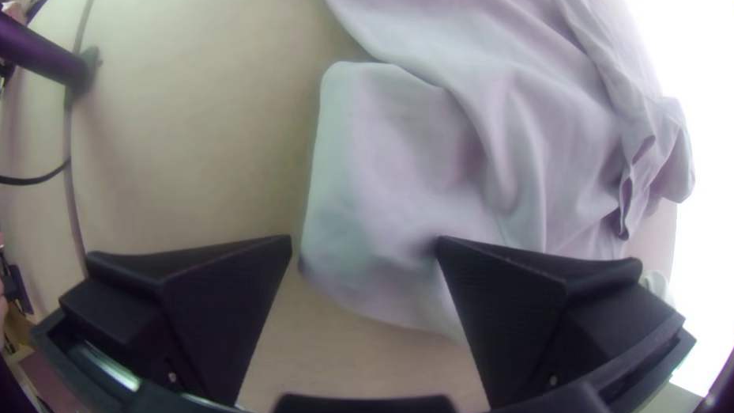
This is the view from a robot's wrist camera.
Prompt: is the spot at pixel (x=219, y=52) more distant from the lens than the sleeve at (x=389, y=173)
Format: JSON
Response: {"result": true}

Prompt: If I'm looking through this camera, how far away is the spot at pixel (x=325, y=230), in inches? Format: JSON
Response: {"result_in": 4.2}

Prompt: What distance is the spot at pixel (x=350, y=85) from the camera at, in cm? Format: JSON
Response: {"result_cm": 10.5}

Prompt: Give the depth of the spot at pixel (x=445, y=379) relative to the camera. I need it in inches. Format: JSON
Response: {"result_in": 6.8}

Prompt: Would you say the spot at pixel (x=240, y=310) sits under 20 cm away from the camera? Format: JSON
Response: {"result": true}

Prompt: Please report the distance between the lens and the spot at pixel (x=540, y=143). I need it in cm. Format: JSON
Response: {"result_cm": 11.3}

